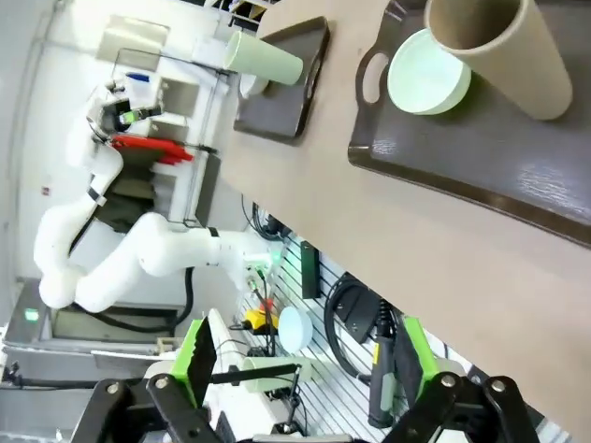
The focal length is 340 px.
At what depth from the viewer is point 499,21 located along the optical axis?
237 mm

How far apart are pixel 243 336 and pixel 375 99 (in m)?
0.814

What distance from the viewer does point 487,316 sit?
1.013 ft

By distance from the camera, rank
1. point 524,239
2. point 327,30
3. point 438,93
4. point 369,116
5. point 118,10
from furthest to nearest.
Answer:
point 118,10 → point 327,30 → point 369,116 → point 438,93 → point 524,239

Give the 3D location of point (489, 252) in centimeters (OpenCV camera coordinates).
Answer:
(20.6, 3.2, 31.9)

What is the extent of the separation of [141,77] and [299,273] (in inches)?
139.56

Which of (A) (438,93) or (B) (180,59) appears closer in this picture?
(A) (438,93)

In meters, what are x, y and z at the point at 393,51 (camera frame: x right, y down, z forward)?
(0.148, -0.260, 0.459)

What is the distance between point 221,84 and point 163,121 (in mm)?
872

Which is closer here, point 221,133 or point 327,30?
point 327,30

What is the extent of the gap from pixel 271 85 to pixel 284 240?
42.8cm

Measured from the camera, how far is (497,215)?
0.314 meters

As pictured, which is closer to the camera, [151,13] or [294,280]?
[294,280]

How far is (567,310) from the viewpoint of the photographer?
23.3 cm

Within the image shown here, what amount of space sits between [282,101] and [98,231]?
3.775 meters

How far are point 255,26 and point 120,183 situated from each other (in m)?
2.344

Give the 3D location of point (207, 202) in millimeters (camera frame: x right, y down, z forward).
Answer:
(-1101, -241, 4129)

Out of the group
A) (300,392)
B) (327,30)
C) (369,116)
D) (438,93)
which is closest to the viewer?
(438,93)

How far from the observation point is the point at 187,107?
3865 mm

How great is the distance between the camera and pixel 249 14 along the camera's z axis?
3.143 metres

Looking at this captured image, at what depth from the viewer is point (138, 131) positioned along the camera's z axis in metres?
3.644

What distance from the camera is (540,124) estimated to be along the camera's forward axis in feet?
0.886

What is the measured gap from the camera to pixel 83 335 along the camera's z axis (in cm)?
362.6
